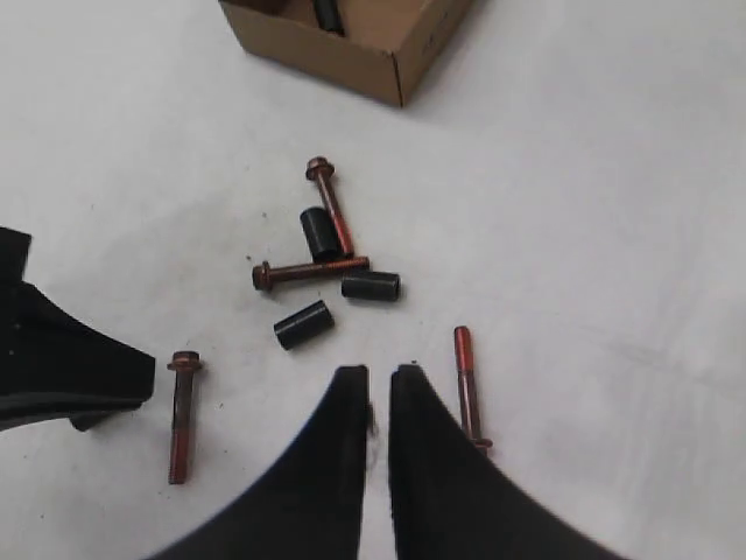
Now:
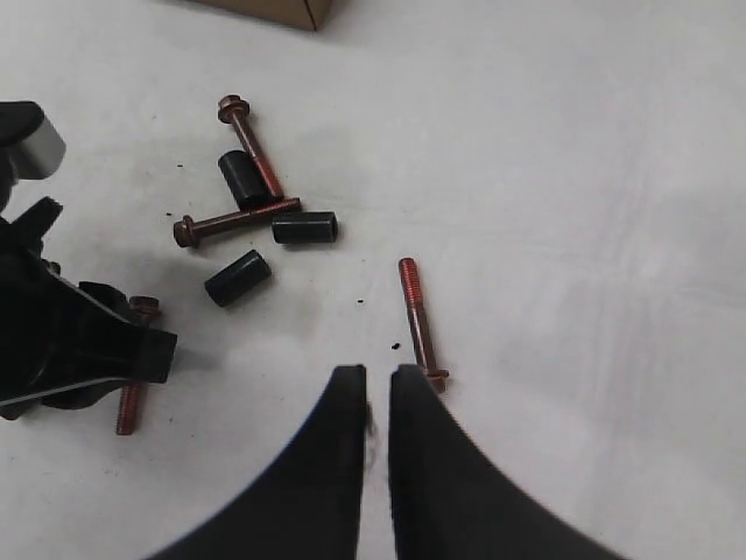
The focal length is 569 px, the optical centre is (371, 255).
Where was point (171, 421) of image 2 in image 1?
[228, 449]
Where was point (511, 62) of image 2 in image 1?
[578, 157]
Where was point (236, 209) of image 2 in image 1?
[310, 260]
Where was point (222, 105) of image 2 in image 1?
[310, 165]
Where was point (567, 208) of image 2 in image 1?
[620, 299]
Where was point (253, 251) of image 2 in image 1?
[321, 302]
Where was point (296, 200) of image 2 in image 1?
[365, 258]
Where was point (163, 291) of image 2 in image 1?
[235, 326]
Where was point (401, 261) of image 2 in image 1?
[456, 329]
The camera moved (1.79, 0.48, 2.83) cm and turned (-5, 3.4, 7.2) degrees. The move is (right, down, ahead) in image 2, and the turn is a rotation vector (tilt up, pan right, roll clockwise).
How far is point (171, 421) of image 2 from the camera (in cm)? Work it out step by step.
Match in image 1: (228, 449)
Lens distortion: small
Without the rotation = (228, 449) rotated by (5, -3.4, -7.2) degrees = (218, 416)
Parallax in x = 218 − 171 = 47 px
Pixels from centre = 218 − 371 = -153 px
Depth = (focal length × move right − pixels from centre × move ahead) / parallax = (569 × 1.79 − (-153) × 2.83) / 47 = (1018.51 − (-432.99)) / 47 = 1451.5 / 47 = 30.9 cm
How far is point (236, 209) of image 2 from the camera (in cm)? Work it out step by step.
Match in image 1: (310, 260)
Lens distortion: small
Without the rotation = (310, 260) rotated by (5, -3.4, -7.2) degrees = (273, 220)
Parallax in x = 273 − 236 = 37 px
Pixels from centre = 273 − 371 = -98 px
Depth = (focal length × move right − pixels from centre × move ahead) / parallax = (569 × 1.79 − (-98) × 2.83) / 37 = (1018.51 − (-277.34)) / 37 = 1295.85 / 37 = 35.0 cm
